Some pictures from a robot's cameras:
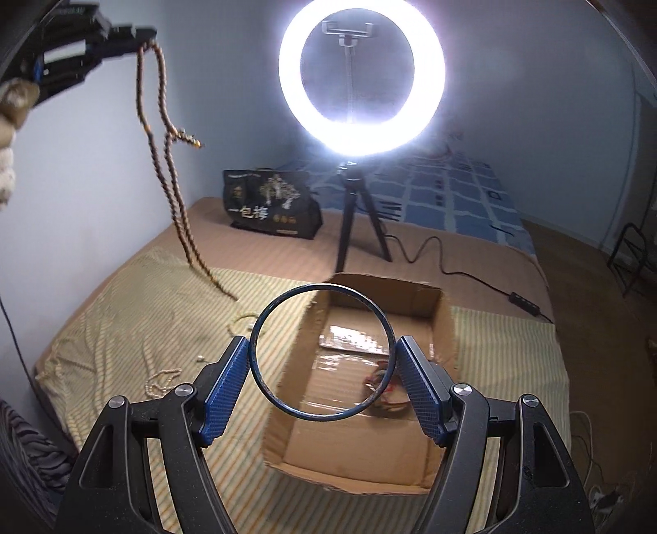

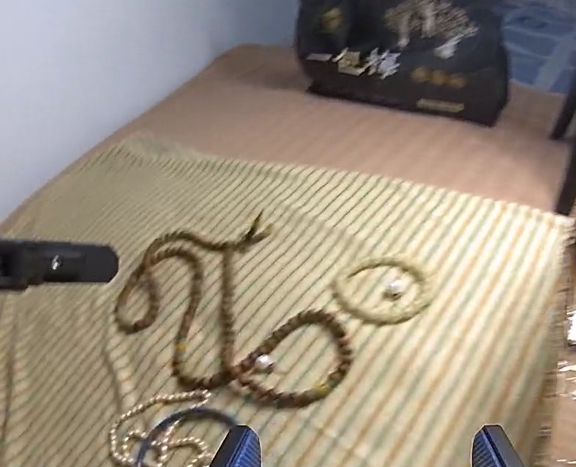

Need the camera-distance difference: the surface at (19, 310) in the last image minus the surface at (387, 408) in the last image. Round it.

Around 13 cm deeper.

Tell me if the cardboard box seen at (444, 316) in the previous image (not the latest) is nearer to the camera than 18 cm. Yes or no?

no

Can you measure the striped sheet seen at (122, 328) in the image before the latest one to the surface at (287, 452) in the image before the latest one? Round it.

I'd say 38 cm.

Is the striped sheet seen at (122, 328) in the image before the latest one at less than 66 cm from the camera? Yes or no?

yes

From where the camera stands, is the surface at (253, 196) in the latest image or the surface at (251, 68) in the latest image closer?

It's the surface at (253, 196) in the latest image.

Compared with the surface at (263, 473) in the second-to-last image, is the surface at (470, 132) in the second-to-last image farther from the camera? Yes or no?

yes

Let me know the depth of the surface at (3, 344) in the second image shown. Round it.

It's about 32 cm away.

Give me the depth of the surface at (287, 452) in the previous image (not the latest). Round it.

About 22 cm from the camera.

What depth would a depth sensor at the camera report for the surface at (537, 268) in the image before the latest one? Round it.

Close to 43 cm.

